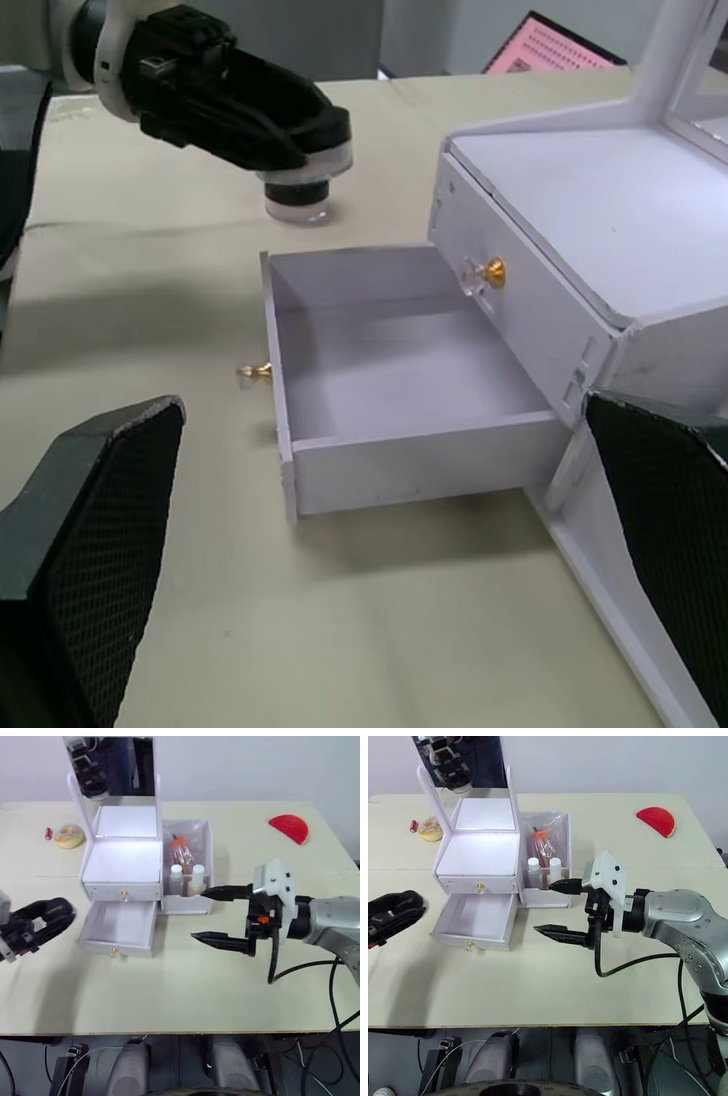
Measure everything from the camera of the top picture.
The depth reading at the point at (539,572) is 10 in.
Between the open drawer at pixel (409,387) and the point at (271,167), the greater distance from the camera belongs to the open drawer at pixel (409,387).
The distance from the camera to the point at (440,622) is 10 in.
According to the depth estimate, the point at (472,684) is 9 in from the camera.
